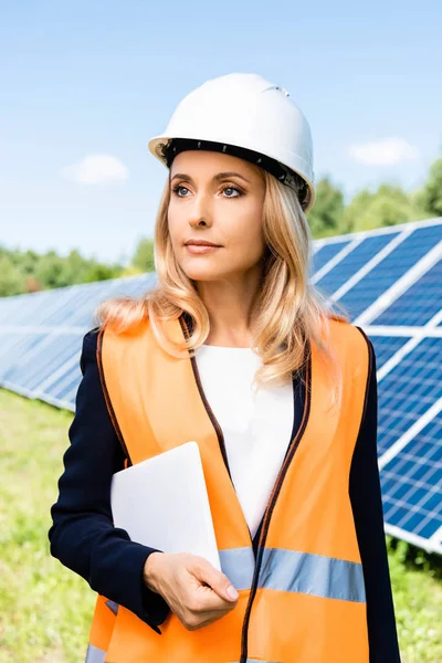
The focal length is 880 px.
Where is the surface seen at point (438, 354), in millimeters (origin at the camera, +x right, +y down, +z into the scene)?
(1516, 158, 6125)

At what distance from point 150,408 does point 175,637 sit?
1.70ft

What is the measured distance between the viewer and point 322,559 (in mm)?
2094

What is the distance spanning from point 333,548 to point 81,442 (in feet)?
2.15

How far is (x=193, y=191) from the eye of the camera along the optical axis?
2131mm

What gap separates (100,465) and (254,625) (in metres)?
0.51

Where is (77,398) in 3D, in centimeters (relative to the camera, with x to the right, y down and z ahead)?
(-35, 16, 212)

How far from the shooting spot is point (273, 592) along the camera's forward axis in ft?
6.62

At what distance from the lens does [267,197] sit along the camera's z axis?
85.7 inches

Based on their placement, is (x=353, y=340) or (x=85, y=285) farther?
(x=85, y=285)

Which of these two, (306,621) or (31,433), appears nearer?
(306,621)

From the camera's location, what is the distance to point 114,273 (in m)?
42.1

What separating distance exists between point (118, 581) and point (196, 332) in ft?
2.05

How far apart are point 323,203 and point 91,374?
184 feet

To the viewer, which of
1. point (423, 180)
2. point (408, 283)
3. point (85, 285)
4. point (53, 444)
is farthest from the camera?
point (423, 180)

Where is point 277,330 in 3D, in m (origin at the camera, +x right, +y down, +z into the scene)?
(0.15, 0.00, 2.27)

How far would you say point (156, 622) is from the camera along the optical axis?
1958 millimetres

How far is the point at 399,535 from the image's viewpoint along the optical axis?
513 cm

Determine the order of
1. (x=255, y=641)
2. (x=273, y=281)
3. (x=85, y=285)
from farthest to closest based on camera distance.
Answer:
(x=85, y=285)
(x=273, y=281)
(x=255, y=641)

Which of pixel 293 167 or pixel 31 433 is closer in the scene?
pixel 293 167

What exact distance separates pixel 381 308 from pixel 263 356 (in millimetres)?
5158

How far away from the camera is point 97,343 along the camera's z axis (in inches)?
83.9

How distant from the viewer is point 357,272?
8.18m
